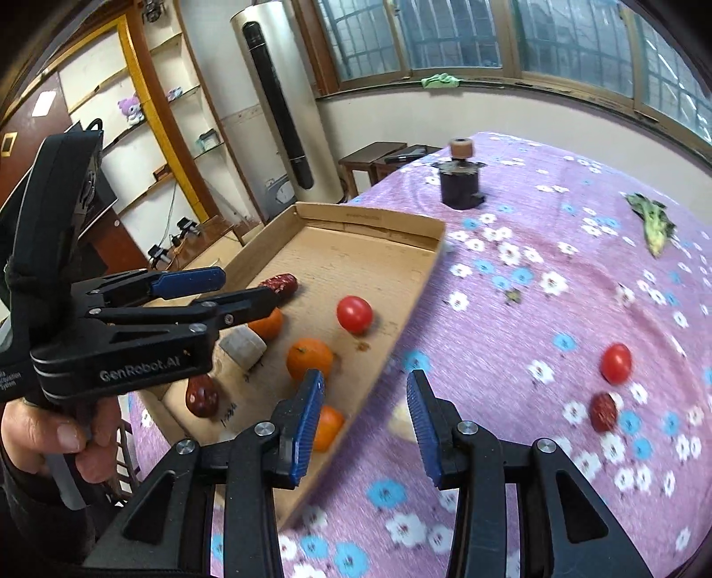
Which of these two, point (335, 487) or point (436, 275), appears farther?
point (436, 275)

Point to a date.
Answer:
[603,412]

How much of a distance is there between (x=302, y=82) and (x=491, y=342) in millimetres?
1943

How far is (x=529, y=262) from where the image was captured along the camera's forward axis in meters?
0.235

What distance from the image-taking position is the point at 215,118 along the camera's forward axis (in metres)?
1.276

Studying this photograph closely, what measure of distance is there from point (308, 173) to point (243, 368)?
1.819m

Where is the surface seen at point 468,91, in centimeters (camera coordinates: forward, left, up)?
(94.2, -50.5, 103.0)

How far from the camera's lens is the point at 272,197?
198.3 cm

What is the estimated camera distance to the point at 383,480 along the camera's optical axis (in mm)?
155

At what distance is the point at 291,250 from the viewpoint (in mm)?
331

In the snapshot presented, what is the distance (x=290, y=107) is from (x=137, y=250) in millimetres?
1412

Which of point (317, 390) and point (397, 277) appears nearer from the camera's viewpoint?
point (317, 390)

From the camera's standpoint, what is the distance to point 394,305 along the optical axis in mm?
248

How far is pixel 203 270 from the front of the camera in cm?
17.5

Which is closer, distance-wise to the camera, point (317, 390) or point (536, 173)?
point (317, 390)

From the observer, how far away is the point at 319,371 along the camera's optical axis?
116 mm

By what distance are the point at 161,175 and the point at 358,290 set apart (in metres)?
1.913

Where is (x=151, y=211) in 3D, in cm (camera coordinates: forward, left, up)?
(139.0, 145.9, 65.6)
